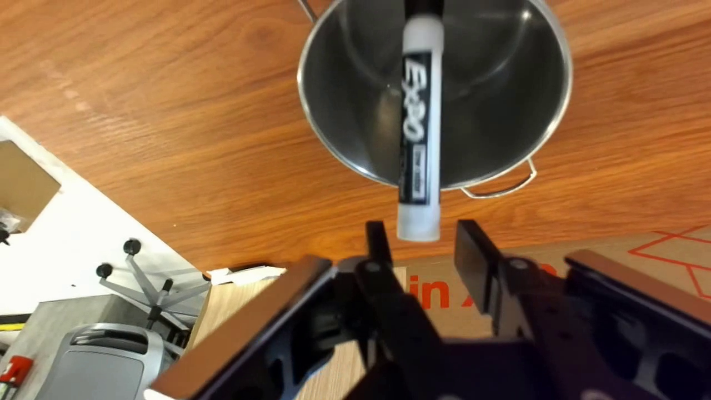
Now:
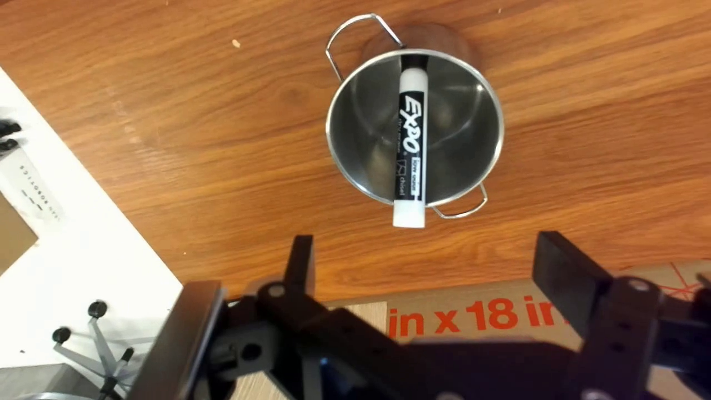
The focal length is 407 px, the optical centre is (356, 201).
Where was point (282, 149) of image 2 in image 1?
[261, 107]
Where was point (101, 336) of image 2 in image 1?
[140, 271]
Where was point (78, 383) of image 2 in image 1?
[128, 310]
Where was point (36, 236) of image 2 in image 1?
[59, 183]
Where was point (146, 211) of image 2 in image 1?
[121, 184]
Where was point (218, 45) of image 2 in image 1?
out of view
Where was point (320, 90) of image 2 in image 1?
[298, 27]
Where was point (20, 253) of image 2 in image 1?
[48, 200]
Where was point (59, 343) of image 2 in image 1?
[103, 278]
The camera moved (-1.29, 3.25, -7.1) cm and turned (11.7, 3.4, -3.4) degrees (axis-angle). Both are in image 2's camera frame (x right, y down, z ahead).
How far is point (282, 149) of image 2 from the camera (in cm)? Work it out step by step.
Match in image 1: (261, 107)
Lens distortion: small
Without the rotation = (261, 107) rotated by (-11.7, -3.4, 3.4) degrees = (241, 185)
Shift in x = 241 − 282 = -41 px
Pixels from centre = 241 − 356 = -115 px
Depth = (focal length × move right − pixels from centre × move ahead) / shift = (407 × (-1.29) − (-115) × (-7.1)) / (-41) = (-525.03 − 816.5) / (-41) = -1341.53 / (-41) = 32.7 cm
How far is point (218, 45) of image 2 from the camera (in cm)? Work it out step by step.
Match in image 1: out of view, so can't triangulate
Depth by eye ≈ 29.7 cm
